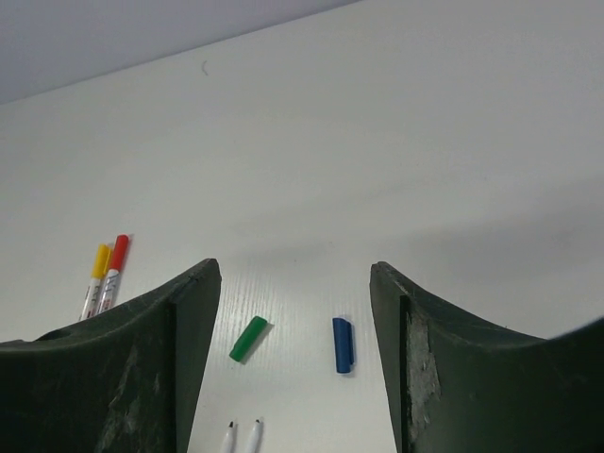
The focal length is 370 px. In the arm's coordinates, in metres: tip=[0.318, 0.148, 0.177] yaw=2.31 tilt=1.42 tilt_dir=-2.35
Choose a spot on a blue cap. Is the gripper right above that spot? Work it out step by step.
Blue cap: at (343, 327)
Where the gripper would land: (377, 350)
Offset right in the image ≈ -0.024 m
Offset up in the image ≈ 0.017 m
Image right, in the arm's axes = (cos(yaw), sin(yaw)) = (cos(2.31), sin(2.31)) = (-0.674, 0.739)
Image up, in the arm's axes = (-sin(yaw), cos(yaw)) = (-0.739, -0.674)
Move = offset right × image right + offset up × image up = -0.024 × (-0.674, 0.739) + 0.017 × (-0.739, -0.674) = (0.004, -0.029) m
Goal = tip + move = (0.318, 0.148) + (0.004, -0.029) = (0.322, 0.119) m
Distance to move = √(0.004² + (-0.029)²) = 0.029 m
Lined up (within 0.02 m)? 0.029 ≥ 0.02, so no
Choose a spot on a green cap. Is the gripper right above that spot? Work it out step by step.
Green cap: at (257, 326)
Where the gripper would land: (377, 350)
Offset right in the image ≈ -0.099 m
Offset up in the image ≈ 0.024 m
Image right, in the arm's axes = (cos(yaw), sin(yaw)) = (cos(2.31), sin(2.31)) = (-0.674, 0.739)
Image up, in the arm's axes = (-sin(yaw), cos(yaw)) = (-0.739, -0.674)
Move = offset right × image right + offset up × image up = -0.099 × (-0.674, 0.739) + 0.024 × (-0.739, -0.674) = (0.049, -0.089) m
Goal = tip + move = (0.318, 0.148) + (0.049, -0.089) = (0.367, 0.059) m
Distance to move = √(0.049² + (-0.089)²) = 0.102 m
Lined up (within 0.02 m)? 0.102 ≥ 0.02, so no
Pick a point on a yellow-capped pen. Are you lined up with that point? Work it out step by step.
Yellow-capped pen: at (104, 254)
Where the gripper would land: (377, 350)
Offset right in the image ≈ -0.296 m
Offset up in the image ≈ 0.119 m
Image right, in the arm's axes = (cos(yaw), sin(yaw)) = (cos(2.31), sin(2.31)) = (-0.674, 0.739)
Image up, in the arm's axes = (-sin(yaw), cos(yaw)) = (-0.739, -0.674)
Move = offset right × image right + offset up × image up = -0.296 × (-0.674, 0.739) + 0.119 × (-0.739, -0.674) = (0.112, -0.299) m
Goal = tip + move = (0.318, 0.148) + (0.112, -0.299) = (0.430, -0.151) m
Distance to move = √(0.112² + (-0.299)²) = 0.319 m
Lined up (within 0.02 m)? 0.319 ≥ 0.02, so no
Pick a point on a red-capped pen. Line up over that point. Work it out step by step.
Red-capped pen: at (108, 297)
Where the gripper would land: (377, 350)
Offset right in the image ≈ -0.276 m
Offset up in the image ≈ 0.068 m
Image right, in the arm's axes = (cos(yaw), sin(yaw)) = (cos(2.31), sin(2.31)) = (-0.674, 0.739)
Image up, in the arm's axes = (-sin(yaw), cos(yaw)) = (-0.739, -0.674)
Move = offset right × image right + offset up × image up = -0.276 × (-0.674, 0.739) + 0.068 × (-0.739, -0.674) = (0.136, -0.250) m
Goal = tip + move = (0.318, 0.148) + (0.136, -0.250) = (0.454, -0.102) m
Distance to move = √(0.136² + (-0.250)²) = 0.285 m
Lined up before the move (within 0.02 m)? 0.285 ≥ 0.02, so no
